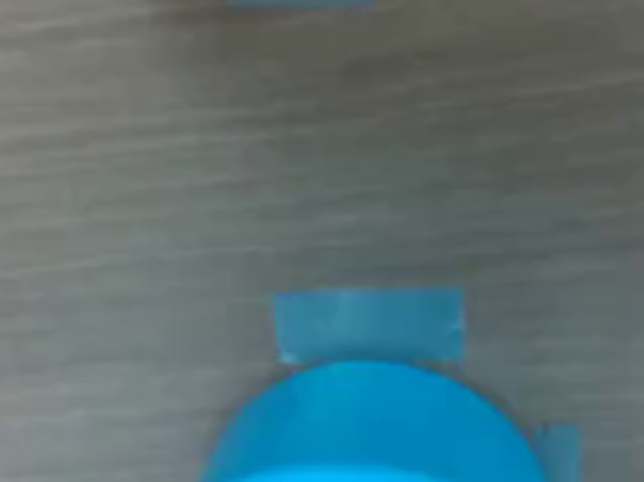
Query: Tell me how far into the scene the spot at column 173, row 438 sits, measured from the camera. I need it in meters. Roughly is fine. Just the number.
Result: 0.30
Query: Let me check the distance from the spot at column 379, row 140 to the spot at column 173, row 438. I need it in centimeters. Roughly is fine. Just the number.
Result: 9
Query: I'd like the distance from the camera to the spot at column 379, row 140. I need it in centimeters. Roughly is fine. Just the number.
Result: 27
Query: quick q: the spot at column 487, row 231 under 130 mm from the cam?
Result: No.
